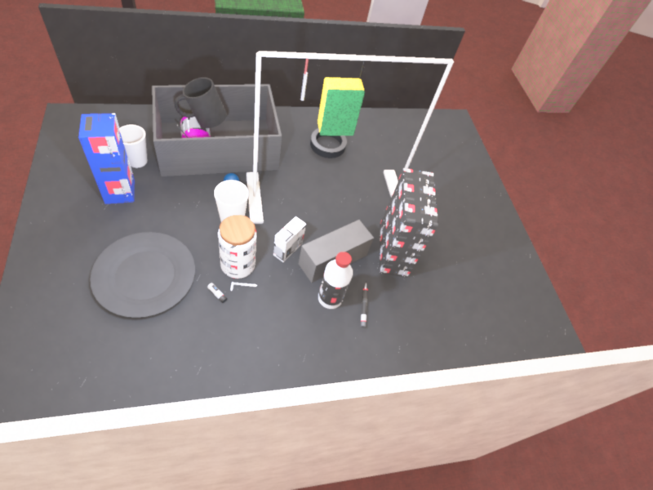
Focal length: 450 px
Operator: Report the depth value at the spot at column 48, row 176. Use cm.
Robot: ~109 centimeters
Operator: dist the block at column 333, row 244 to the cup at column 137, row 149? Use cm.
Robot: ~53 centimeters
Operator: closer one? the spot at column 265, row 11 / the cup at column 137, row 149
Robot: the cup at column 137, row 149
